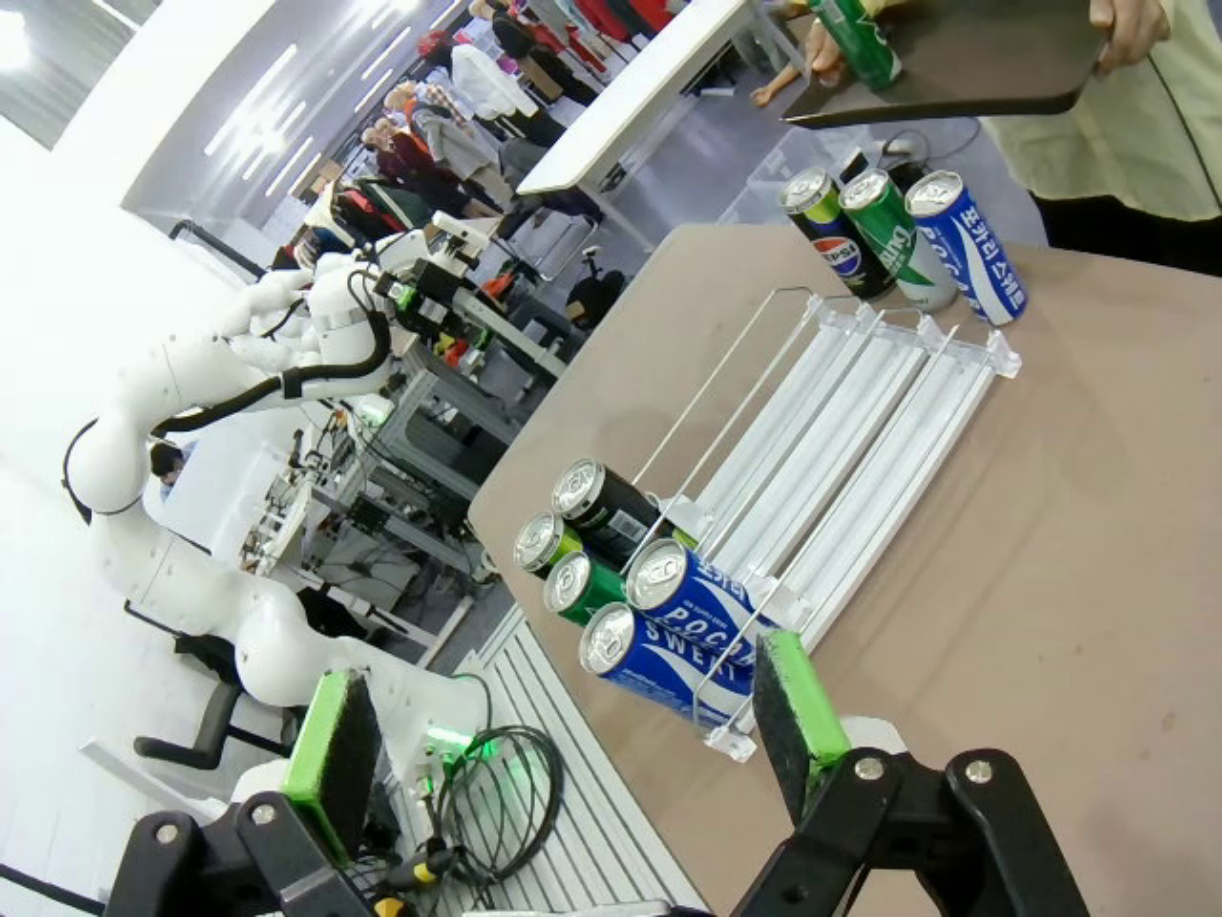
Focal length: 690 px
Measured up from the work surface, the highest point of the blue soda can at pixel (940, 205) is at 0.129 meters.
